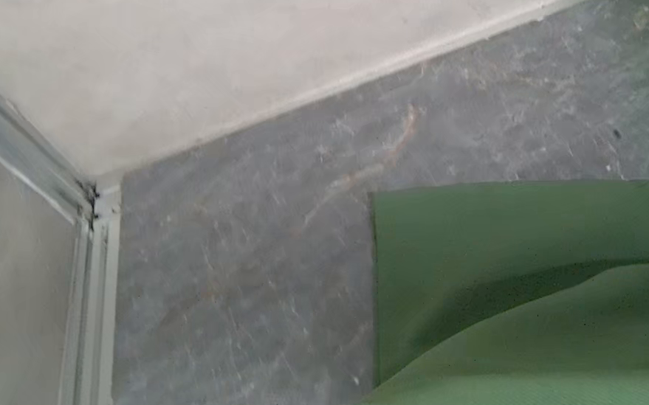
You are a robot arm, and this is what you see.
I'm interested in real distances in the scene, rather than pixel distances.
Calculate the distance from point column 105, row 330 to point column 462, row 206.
About 35.7 centimetres.
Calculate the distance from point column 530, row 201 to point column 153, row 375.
About 35.9 centimetres.
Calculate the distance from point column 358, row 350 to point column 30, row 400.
About 30.7 centimetres.
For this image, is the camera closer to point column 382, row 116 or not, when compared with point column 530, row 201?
No.
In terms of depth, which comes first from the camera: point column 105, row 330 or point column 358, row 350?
Point column 358, row 350.
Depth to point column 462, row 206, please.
About 44.7 centimetres.
